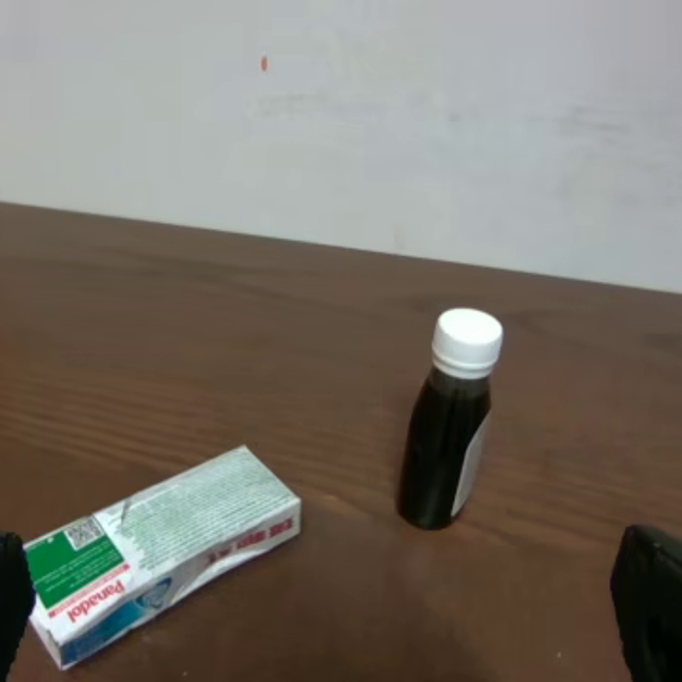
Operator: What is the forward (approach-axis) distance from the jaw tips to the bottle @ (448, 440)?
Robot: 17 cm forward.
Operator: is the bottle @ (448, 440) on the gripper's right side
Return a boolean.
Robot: true
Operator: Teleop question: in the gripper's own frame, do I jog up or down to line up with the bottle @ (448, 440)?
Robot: Down.
